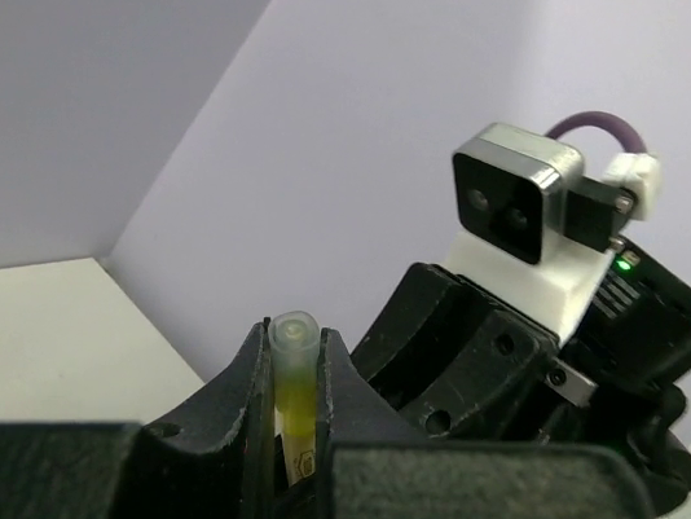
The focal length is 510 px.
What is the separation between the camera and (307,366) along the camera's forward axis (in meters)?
0.127

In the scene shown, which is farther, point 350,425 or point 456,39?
point 456,39

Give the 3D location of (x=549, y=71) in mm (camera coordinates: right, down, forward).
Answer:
(261, -240, 666)

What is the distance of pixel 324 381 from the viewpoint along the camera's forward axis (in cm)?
10.0

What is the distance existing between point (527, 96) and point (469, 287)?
1.855 ft

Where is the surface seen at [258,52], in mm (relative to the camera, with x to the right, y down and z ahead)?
(-138, -325, 800)

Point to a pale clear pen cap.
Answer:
(296, 334)

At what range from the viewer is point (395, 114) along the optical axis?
738mm

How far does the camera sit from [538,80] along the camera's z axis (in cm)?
67.1

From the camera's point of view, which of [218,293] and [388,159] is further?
[218,293]

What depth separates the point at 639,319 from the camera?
220 millimetres

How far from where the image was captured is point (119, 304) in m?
0.852

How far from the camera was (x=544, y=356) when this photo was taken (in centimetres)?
16.8

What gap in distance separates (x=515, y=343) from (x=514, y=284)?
34 mm

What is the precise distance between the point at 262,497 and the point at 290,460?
7.1 cm

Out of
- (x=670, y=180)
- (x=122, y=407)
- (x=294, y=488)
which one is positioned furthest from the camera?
(x=122, y=407)

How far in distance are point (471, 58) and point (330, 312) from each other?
0.417 meters

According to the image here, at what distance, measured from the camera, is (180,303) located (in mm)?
896
